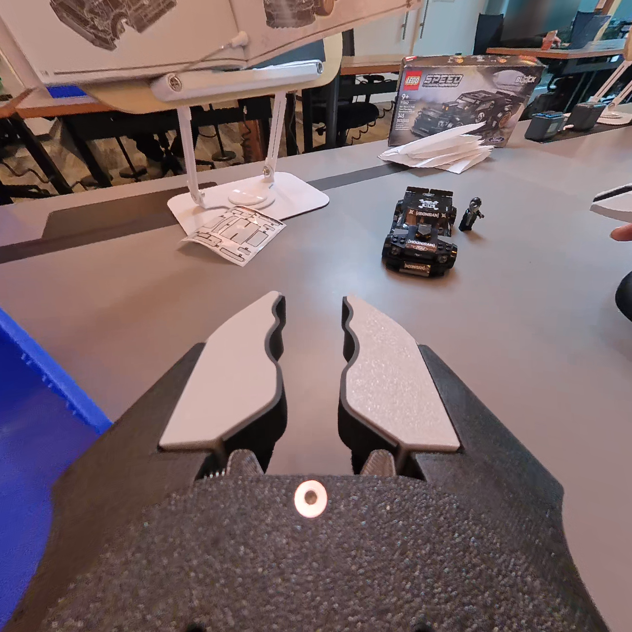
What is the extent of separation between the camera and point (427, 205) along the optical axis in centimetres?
32.6

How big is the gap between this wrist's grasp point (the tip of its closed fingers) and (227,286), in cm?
17.7

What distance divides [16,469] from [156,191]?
442 millimetres

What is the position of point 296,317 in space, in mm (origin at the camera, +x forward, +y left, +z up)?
(259, 19, -1)

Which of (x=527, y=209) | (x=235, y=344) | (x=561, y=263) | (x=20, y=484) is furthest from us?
(x=527, y=209)

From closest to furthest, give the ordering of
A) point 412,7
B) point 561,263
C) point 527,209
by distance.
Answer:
1. point 412,7
2. point 561,263
3. point 527,209

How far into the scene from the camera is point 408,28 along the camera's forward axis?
13.496 feet

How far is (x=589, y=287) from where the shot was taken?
283mm

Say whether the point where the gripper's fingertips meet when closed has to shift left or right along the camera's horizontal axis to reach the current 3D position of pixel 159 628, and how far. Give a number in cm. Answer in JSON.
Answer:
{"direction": "left", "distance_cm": 2.0}

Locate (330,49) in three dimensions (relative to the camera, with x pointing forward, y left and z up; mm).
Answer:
(355, -20, 357)

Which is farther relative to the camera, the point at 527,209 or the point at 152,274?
the point at 527,209

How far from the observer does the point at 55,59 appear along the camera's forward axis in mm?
190

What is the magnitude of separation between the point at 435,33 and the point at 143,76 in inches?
249.56

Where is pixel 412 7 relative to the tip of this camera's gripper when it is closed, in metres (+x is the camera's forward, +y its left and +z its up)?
(0.117, -0.096, 0.294)

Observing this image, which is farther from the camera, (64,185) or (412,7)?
(64,185)

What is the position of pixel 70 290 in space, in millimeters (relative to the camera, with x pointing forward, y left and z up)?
(287, 266, 28)

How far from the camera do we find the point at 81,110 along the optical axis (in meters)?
1.126

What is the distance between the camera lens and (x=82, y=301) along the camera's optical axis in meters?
0.275

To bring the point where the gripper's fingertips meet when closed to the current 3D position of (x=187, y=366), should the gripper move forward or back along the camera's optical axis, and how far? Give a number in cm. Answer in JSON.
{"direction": "back", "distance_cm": 6.1}

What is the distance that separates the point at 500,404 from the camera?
197 mm

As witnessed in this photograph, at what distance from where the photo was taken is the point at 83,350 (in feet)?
0.765

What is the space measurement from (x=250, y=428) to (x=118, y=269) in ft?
1.112

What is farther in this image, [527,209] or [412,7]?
[527,209]

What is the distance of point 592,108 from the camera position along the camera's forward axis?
713mm

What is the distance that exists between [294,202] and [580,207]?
0.445m

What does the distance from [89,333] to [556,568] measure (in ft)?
1.061

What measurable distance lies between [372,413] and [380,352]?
2.5cm
